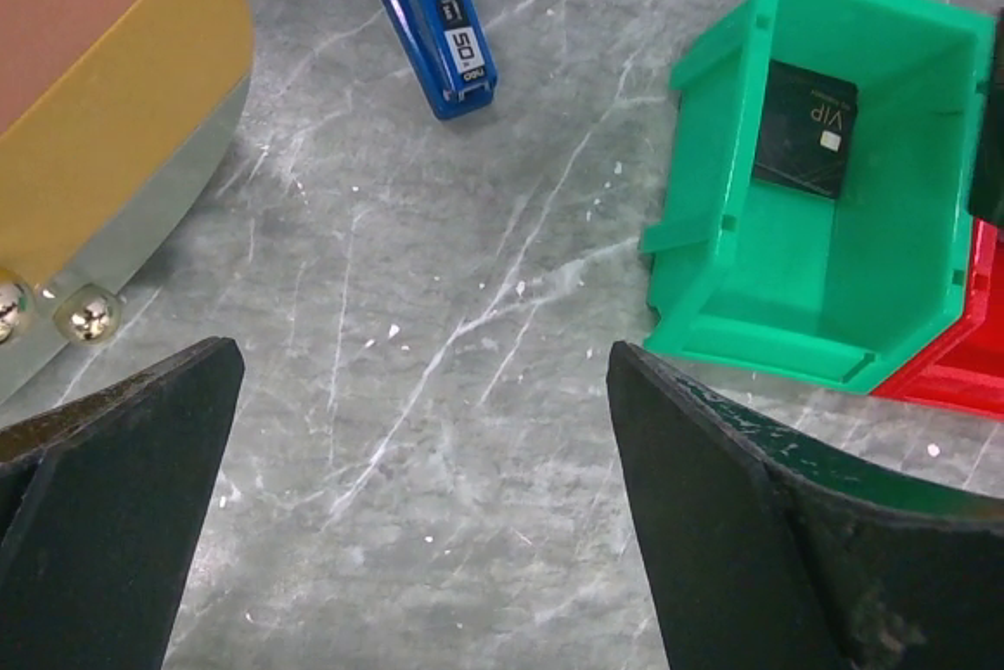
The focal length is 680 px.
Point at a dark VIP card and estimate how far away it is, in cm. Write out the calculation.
Position in the image: (809, 113)
Opposite edges: (795, 187), (816, 73)
Apparent size = sqrt((816 - 795)**2 + (187 - 73)**2) = 116 px
Actual size ~ 6.5 cm
Depth = focal length * actual size / apparent size = 680 * 6.5 / 116 = 38.1 cm
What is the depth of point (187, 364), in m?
0.132
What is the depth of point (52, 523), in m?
0.085
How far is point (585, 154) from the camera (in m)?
0.355
